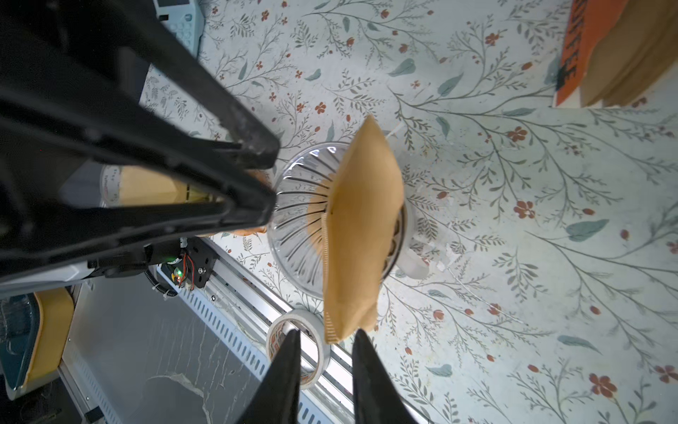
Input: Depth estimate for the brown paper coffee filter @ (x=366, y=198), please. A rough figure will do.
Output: 13 centimetres, roughly.
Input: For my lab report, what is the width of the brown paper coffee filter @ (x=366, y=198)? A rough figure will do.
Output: Looks like 4 centimetres.
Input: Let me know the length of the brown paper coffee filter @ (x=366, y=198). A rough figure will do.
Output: Roughly 13 centimetres at its longest.
